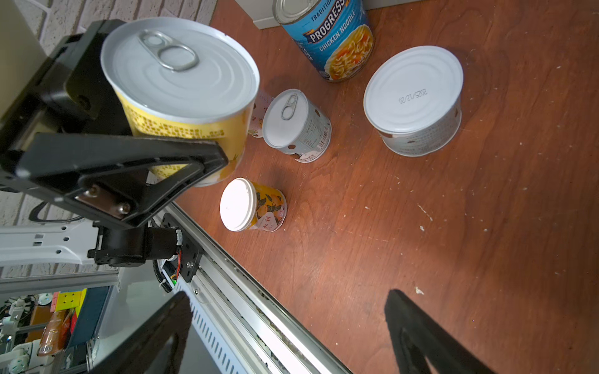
how far to strafe and how far to raise or lower to aim at the Progresso can at pixel <327, 26>
Answer in a sentence.
Move 4.7 cm to the right and 12.6 cm up to align with the Progresso can at pixel <327, 26>.
Project the fingertip-to-small white can at pixel <296, 126> vector onto the approach axis: how long is it? Answer in a sentence.
That'd be 19.5 cm.
Say the move that gets the fingers lined up with the small white can at pixel <296, 126>. Answer in a sentence.
The offset is 1.5 cm to the right and 2.9 cm up.
How far up or down in the gripper frame must the TCP shift to be aligned with the white lid at pixel <423, 68>? Answer in a sentence.
The white lid at pixel <423, 68> is 8.9 cm up.
How far is the white lid at pixel <423, 68> beyond where the jaws currently end, along the gripper axis? Tell me briefly.
Close to 13.8 cm.
Sideways, where's the white lid at pixel <423, 68> compared to the fingertips? Tell me briefly.
Estimate: 11.9 cm to the right.
Tell me whether the jaws would still fall short of the Progresso can at pixel <327, 26> once pushed 37 cm along their axis. True or false?
false
